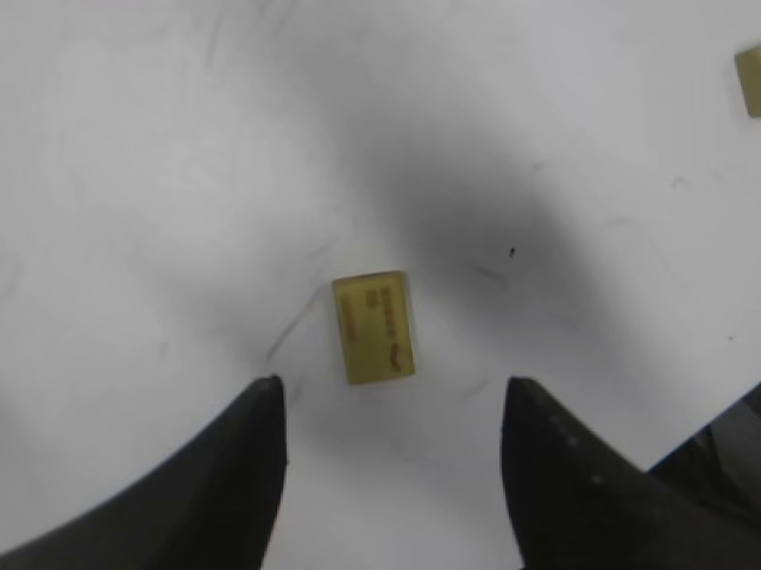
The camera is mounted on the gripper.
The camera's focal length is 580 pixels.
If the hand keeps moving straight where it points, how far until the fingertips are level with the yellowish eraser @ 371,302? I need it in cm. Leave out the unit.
6.7

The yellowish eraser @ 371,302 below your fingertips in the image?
no

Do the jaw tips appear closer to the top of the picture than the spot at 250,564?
yes

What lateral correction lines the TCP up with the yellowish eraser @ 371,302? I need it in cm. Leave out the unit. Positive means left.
0.6

